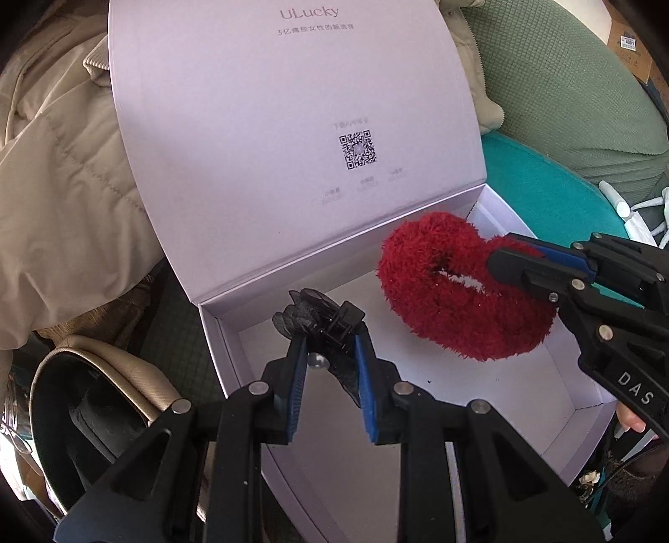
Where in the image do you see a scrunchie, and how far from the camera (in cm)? <439, 284>, 12.2 cm
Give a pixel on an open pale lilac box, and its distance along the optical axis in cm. <234, 342>, 15.2 cm
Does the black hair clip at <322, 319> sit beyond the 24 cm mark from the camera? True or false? False
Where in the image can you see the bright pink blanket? No bright pink blanket in view
